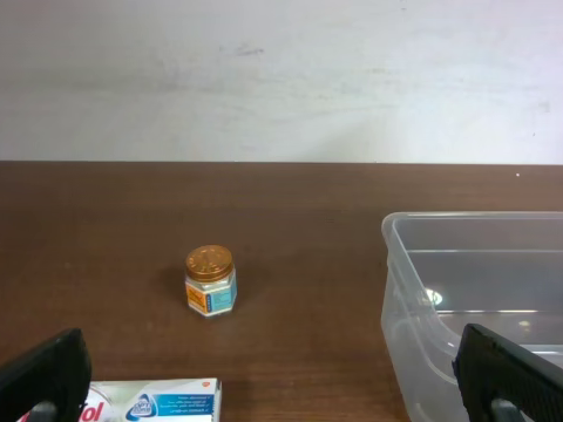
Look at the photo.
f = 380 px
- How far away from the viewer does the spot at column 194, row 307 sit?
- 0.336 m
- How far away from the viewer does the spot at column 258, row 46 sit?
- 0.552 m
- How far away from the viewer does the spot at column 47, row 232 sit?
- 0.444 m
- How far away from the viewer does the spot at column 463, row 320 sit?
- 0.327 m
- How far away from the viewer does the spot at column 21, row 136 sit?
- 0.609 m
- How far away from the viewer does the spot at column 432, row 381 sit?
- 0.224 m
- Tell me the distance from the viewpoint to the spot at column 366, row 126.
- 0.613 m
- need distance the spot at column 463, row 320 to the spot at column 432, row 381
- 0.124 m
